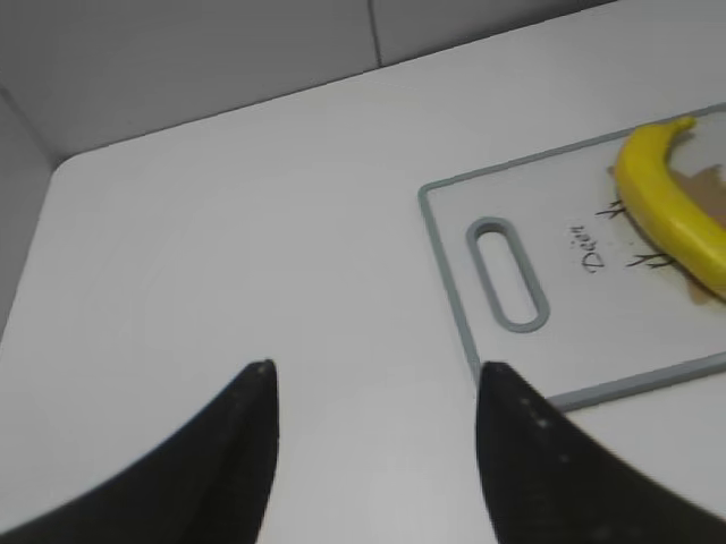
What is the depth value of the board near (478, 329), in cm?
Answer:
40.8 cm or so.
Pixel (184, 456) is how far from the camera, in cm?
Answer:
Roughly 8.1 cm from the viewpoint.
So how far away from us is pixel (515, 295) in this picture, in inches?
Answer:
Roughly 16.5 in from the viewpoint.
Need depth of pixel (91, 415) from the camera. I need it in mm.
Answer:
That's 441 mm.
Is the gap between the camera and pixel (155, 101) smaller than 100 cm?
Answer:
Yes
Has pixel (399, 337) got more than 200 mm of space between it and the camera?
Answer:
Yes
